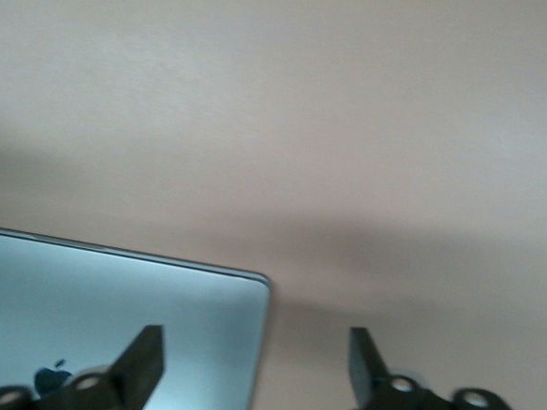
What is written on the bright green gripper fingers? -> The gripper fingers are black, not bright green, and no writing can be seen on them.
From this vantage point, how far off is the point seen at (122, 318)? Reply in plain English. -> Looking through the camera, the point seen at (122, 318) is about 10.8 inches away.
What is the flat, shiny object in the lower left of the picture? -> It looks like a closed Apple laptop or a similar Apple device.
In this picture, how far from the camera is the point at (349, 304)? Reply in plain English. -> The point at (349, 304) appears at a camera distance of 11.1 inches.
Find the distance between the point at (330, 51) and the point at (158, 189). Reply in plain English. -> Measured point to point, the point at (330, 51) and the point at (158, 189) are 6.4 inches apart.
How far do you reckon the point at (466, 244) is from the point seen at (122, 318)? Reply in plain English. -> Between the point at (466, 244) and the point seen at (122, 318), the distance is 10.6 inches.
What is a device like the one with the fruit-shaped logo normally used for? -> computing, such as browsing or typing
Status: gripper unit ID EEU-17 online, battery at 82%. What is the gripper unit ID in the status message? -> The gripper unit ID is EEU-17.
